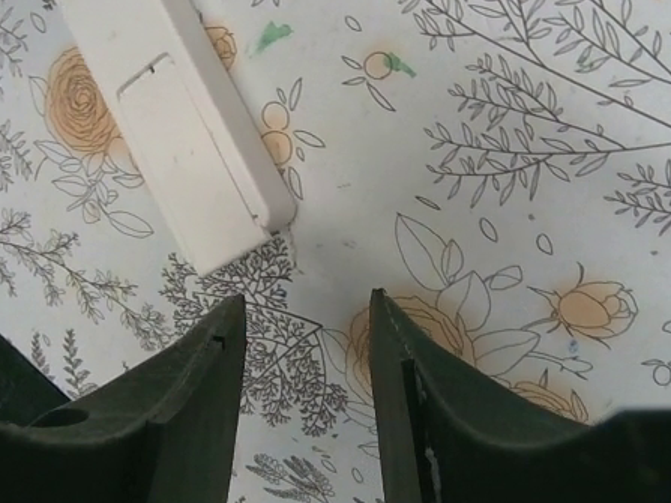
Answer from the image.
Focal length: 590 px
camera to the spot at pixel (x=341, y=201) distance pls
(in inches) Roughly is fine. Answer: 7 in
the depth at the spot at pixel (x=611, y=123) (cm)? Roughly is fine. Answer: 15 cm
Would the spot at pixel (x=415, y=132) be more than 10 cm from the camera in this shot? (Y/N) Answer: Y
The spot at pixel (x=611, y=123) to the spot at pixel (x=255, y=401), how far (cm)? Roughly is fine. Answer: 14 cm
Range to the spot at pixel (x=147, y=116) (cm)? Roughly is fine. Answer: 18 cm
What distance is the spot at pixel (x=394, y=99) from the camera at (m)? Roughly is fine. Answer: 0.17 m
